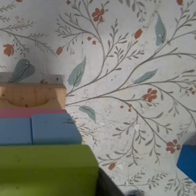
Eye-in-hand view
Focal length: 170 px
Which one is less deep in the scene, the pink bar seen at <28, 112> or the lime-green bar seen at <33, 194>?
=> lime-green bar
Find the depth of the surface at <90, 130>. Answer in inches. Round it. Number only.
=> 8
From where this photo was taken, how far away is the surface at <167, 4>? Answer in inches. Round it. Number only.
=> 8
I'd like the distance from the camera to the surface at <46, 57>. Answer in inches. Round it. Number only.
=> 7
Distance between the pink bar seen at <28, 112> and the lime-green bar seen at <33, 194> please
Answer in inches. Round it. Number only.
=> 2
